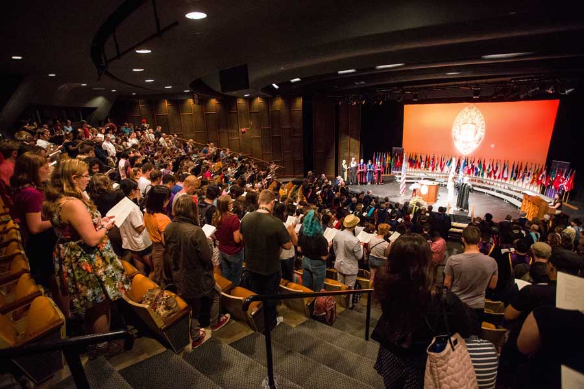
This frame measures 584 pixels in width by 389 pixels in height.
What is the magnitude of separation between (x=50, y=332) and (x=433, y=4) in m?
5.24

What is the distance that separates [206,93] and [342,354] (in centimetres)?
1365

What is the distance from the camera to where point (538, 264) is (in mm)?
2291

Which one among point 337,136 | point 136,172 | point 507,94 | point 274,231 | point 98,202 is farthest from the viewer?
point 337,136

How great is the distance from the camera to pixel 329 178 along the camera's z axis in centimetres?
1593

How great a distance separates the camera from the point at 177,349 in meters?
2.27

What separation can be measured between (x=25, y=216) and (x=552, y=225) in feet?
30.9

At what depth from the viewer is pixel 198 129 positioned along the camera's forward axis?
15.9 meters

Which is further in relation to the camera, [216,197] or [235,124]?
[235,124]

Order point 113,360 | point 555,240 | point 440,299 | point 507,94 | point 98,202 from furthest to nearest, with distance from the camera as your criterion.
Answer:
point 507,94, point 555,240, point 98,202, point 113,360, point 440,299

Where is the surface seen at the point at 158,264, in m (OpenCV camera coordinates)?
(-1.38, 0.72, 3.11)

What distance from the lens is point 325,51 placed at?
6.32 m

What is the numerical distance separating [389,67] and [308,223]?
7173 millimetres

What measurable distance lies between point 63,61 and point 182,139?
9.37m

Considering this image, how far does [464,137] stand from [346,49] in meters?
10.6

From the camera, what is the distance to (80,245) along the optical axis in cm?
187

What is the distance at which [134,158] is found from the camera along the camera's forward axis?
634cm

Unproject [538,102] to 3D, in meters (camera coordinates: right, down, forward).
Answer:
(9.47, -3.52, 11.54)

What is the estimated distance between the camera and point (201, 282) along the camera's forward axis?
244 centimetres

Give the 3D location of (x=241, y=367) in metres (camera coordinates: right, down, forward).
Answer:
(-0.36, 1.22, 2.13)

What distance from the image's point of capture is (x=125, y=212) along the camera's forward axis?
7.95 ft

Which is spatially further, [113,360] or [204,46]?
[204,46]

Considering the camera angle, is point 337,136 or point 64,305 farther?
point 337,136
